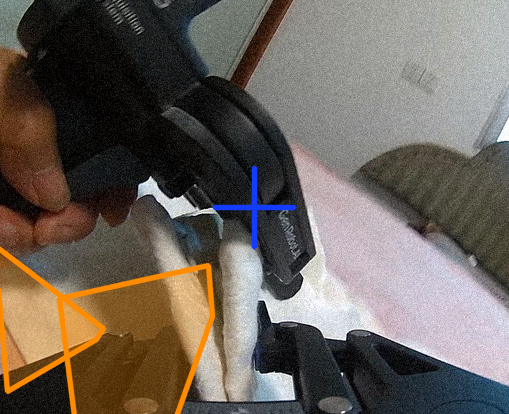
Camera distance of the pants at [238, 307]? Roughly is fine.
Roughly 9 centimetres.

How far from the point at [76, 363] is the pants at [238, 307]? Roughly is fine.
roughly 5 centimetres

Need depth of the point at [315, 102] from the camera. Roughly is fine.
150 centimetres or so.

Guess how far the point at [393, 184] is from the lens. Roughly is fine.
134 centimetres from the camera.

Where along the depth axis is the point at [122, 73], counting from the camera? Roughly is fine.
Roughly 8 centimetres from the viewpoint.

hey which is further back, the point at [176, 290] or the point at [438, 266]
The point at [438, 266] is farther.

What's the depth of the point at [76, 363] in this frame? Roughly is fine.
It's roughly 7 centimetres from the lens.

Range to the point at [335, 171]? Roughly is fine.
149 centimetres or so.

